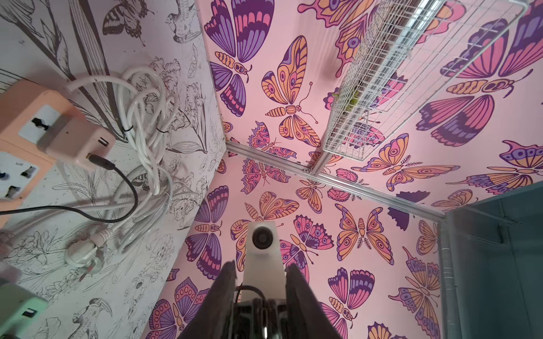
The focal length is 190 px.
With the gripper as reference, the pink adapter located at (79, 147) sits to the left.
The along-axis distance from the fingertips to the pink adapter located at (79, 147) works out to 10.4 centimeters.
